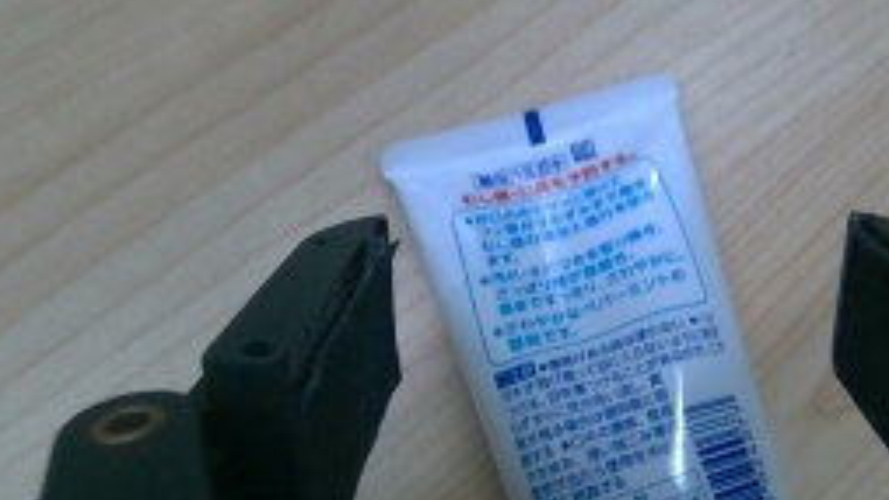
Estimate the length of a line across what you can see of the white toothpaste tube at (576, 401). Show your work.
Real size ≈ 4.8 cm
Endpoints: (483, 428), (743, 354)
Apparent size = sqrt((743 - 483)^2 + (428 - 354)^2) = 270 px
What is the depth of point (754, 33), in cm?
16.9
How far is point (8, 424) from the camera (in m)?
0.145
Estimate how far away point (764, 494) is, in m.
0.126
